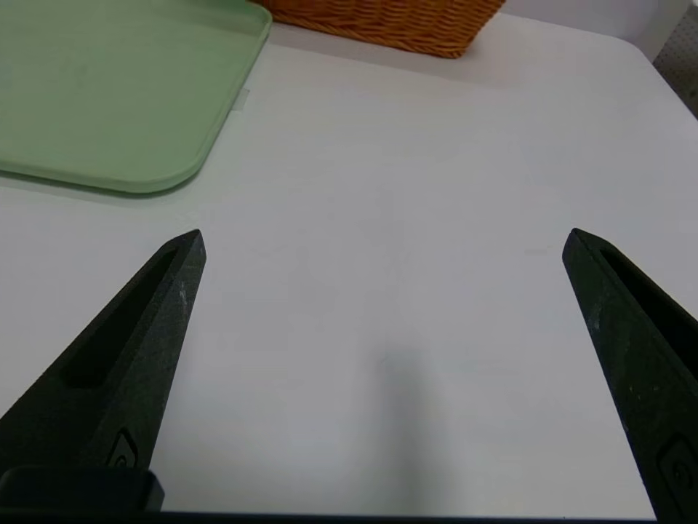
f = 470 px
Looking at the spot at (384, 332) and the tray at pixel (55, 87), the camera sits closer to the spot at (384, 332).
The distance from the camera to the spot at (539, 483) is 7.2 in.
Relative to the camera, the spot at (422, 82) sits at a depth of 15.6 in.
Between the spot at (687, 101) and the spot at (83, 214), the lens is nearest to the spot at (83, 214).
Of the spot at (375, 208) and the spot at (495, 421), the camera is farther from the spot at (375, 208).
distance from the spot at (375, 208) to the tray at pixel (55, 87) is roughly 8.8 in
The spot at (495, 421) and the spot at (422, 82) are 11.6 in apart.
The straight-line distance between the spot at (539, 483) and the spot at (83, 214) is 9.5 in.
